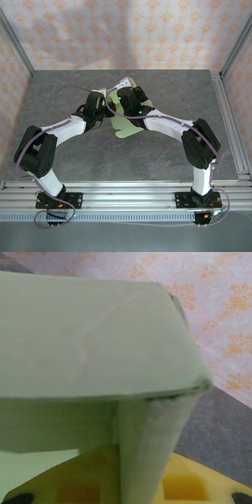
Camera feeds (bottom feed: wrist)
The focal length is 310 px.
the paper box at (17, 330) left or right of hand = Left
